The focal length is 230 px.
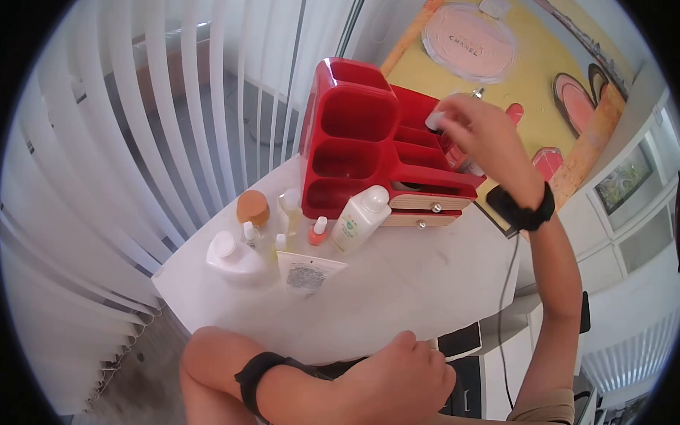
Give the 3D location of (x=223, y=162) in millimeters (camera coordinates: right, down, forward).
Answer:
(-415, -180, 724)

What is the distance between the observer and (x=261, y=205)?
1.157 ft

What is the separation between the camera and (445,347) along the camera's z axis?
52.0cm

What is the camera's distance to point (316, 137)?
1.033ft

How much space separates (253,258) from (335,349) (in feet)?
0.682

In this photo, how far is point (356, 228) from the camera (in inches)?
13.08

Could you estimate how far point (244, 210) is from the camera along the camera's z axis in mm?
347

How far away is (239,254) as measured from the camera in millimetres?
235

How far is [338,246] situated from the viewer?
40.0 cm

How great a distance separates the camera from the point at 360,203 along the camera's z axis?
1.020 ft

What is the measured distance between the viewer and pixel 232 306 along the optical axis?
0.301m

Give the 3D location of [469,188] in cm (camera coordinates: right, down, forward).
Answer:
(27.7, -5.3, 42.9)

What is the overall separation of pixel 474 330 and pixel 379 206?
0.597m

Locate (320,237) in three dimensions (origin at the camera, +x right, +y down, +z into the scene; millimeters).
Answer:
(-34, 44, 398)

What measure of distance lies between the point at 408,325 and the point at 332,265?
0.251 meters
